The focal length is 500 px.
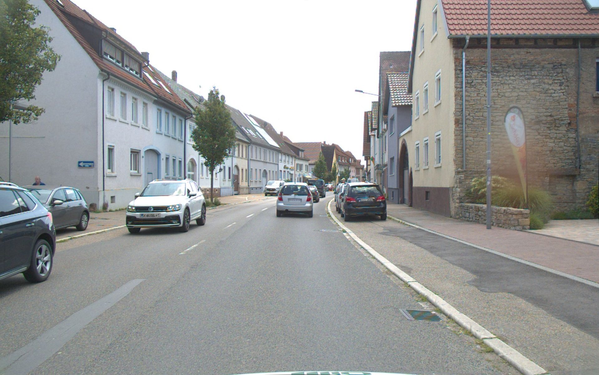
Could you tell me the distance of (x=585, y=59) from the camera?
66.8ft

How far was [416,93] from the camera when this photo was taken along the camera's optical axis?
27730 millimetres

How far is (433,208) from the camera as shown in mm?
23779

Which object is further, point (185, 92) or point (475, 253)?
point (185, 92)

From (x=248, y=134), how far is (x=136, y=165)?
41242 mm

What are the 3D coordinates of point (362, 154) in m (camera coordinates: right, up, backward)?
(8.31, 4.11, -71.67)

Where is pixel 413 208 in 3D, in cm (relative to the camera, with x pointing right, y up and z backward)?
(581, -124, -2674)

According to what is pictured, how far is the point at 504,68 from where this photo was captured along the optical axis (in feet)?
67.0

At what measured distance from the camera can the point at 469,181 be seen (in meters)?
19.3

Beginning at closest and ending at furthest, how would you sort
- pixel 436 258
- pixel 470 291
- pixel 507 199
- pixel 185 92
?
pixel 470 291 < pixel 436 258 < pixel 507 199 < pixel 185 92

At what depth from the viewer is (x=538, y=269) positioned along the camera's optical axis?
28.2ft

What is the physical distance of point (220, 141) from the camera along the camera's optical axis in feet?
121

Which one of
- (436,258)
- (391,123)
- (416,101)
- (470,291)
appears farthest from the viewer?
(391,123)

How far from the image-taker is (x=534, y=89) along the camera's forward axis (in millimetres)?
20423

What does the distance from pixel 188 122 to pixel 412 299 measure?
3706 centimetres

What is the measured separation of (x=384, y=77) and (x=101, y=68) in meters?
25.7

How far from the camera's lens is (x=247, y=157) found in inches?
2710

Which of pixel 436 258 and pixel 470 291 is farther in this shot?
pixel 436 258

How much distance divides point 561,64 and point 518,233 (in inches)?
401

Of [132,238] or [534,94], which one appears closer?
[132,238]

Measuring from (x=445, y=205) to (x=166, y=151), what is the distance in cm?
2152

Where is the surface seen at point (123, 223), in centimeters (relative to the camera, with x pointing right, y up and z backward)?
(-734, -150, -2043)

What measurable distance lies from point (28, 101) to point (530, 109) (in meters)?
17.9
